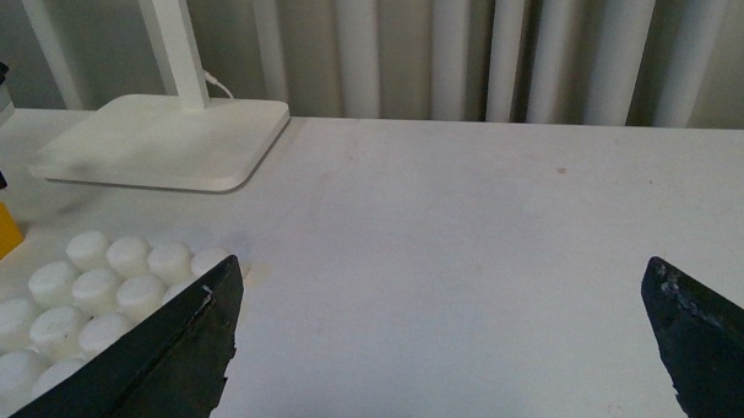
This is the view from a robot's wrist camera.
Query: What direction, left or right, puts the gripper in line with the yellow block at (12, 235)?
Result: left
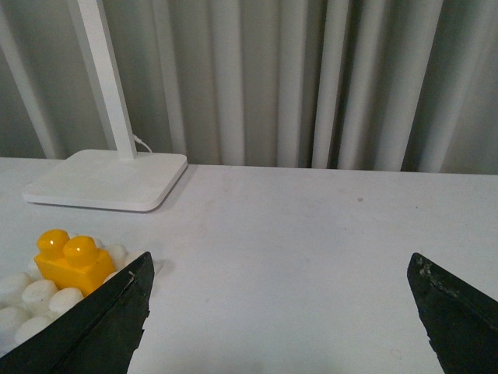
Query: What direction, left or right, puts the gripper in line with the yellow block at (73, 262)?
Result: left
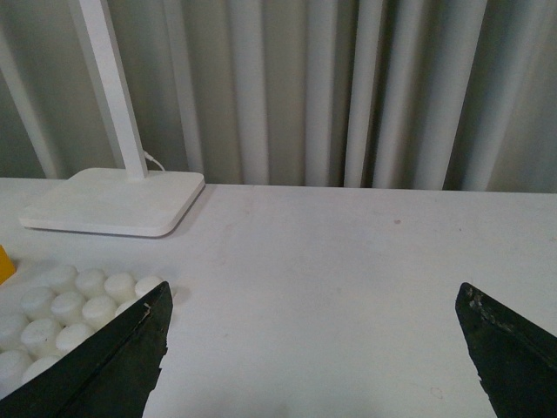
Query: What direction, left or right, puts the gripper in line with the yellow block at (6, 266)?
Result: left
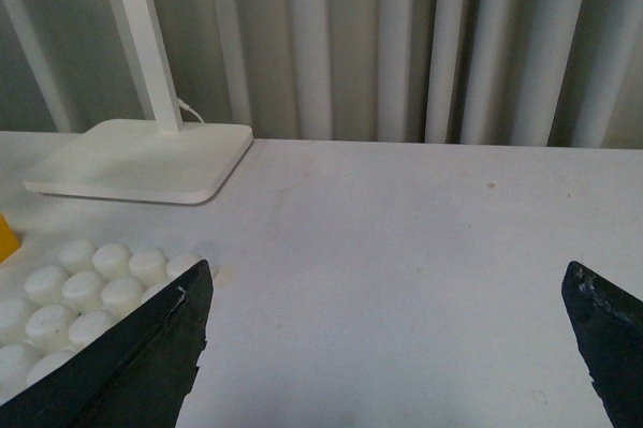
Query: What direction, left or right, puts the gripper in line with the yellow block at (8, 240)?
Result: left
